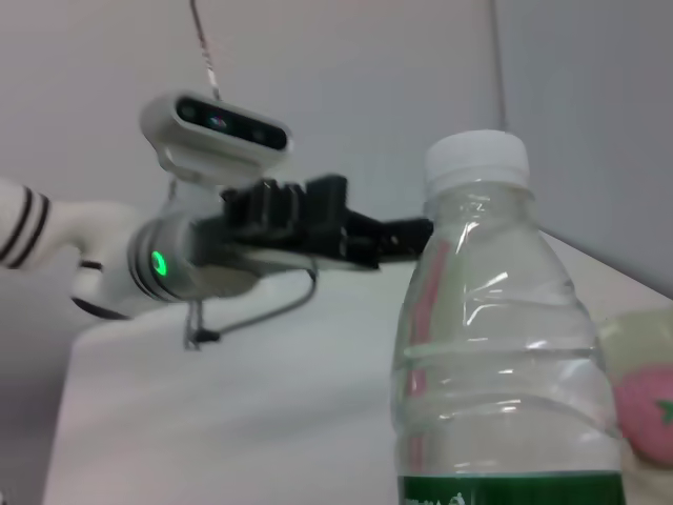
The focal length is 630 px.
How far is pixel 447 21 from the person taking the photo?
783mm

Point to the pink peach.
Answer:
[647, 413]

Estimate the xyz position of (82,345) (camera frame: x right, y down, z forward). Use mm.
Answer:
(-302, 106, 742)

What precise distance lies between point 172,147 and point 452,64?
1.648 ft

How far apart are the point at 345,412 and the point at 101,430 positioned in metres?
0.225

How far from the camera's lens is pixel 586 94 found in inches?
26.42

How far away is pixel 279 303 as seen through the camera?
75.8 centimetres

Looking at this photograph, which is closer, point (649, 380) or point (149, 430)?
point (649, 380)

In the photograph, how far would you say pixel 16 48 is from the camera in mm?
670

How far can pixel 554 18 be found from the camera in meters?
0.685

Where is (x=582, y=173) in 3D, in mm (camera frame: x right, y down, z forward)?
(266, -90, 716)

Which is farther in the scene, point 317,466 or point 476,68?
point 476,68

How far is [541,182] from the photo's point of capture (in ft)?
2.622

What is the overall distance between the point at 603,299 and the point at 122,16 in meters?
0.586

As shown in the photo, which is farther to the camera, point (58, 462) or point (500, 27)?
point (500, 27)

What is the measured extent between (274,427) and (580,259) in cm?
40.3

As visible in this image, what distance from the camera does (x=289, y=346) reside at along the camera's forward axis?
0.662 metres

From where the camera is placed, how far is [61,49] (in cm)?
68.4

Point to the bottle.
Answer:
(494, 368)
